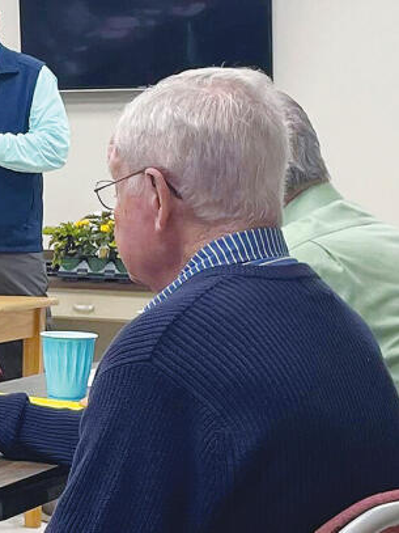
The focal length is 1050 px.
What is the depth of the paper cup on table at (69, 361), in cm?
180.9
